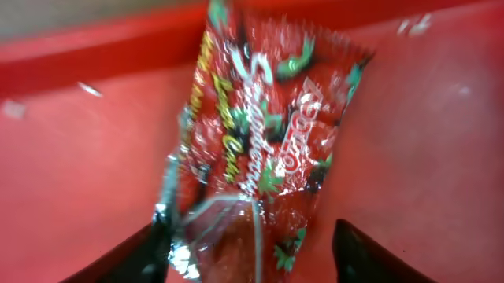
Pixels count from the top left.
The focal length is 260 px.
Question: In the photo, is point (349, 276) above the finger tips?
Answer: no

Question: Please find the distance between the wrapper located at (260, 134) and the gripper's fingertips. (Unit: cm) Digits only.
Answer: 3.7

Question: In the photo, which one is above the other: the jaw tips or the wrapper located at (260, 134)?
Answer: the wrapper located at (260, 134)

